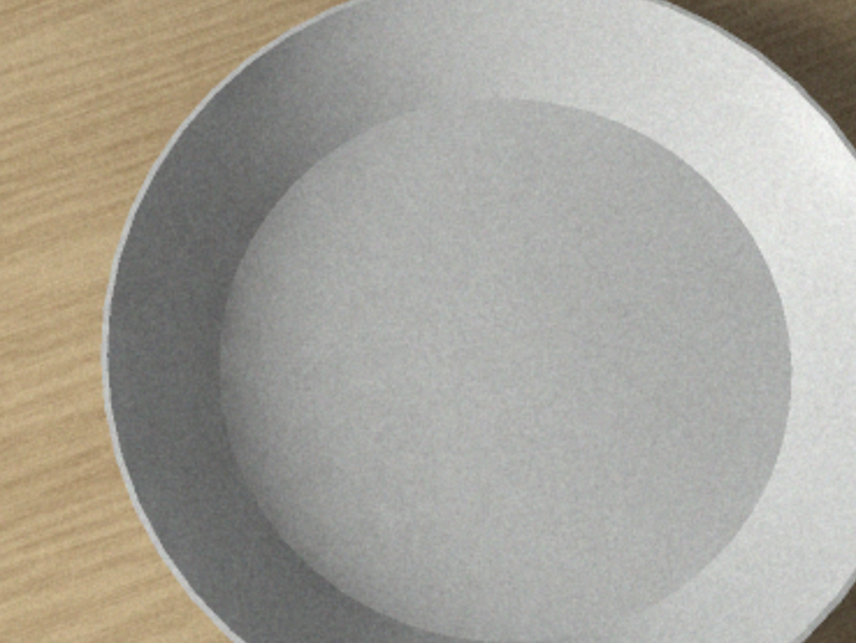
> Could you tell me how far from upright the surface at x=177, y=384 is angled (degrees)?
53
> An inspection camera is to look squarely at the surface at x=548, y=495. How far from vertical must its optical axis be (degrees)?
0
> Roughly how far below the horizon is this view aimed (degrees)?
70
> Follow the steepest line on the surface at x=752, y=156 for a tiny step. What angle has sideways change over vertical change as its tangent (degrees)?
53
